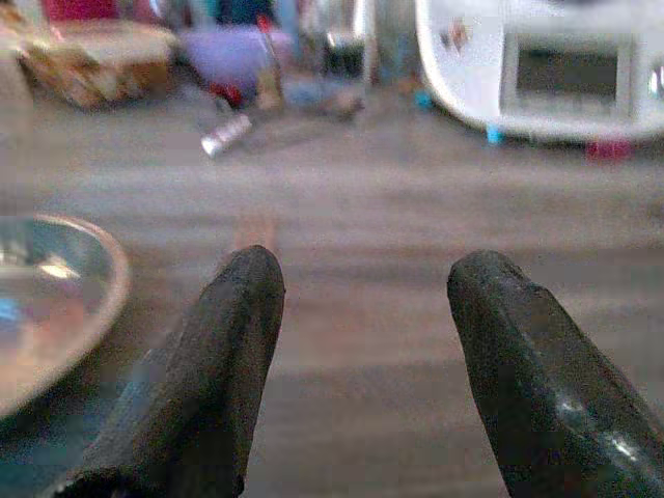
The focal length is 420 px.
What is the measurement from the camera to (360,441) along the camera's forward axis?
14.4 cm

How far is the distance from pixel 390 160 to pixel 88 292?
0.841 ft

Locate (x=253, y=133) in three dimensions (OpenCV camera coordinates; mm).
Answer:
(-77, -106, 402)

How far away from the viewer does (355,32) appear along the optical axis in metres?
0.558

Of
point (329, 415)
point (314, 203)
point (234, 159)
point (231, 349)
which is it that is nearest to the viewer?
point (231, 349)

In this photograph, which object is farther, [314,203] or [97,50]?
[97,50]

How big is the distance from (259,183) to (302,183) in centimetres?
3.2

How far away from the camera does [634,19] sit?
386mm

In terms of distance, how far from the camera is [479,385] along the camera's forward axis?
0.266 feet

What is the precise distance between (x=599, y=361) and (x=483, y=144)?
1.231 feet

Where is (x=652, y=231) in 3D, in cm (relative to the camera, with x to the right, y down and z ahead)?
(20.9, -0.7, 27.0)

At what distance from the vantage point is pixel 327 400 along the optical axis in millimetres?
156

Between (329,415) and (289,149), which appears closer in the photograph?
(329,415)

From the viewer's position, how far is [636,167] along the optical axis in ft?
1.207

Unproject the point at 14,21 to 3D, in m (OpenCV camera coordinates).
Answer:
(-0.300, -0.208, 0.389)

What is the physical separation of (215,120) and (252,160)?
0.361 ft

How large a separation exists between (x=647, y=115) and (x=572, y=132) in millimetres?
66

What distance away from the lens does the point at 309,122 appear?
0.434m

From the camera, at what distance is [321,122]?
1.429ft

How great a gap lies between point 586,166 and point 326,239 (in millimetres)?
265

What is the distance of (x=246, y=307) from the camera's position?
0.074 meters

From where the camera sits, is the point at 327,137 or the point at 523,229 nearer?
the point at 523,229

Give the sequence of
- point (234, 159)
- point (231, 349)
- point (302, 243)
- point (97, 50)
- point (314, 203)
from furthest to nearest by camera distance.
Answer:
point (97, 50) → point (234, 159) → point (314, 203) → point (302, 243) → point (231, 349)
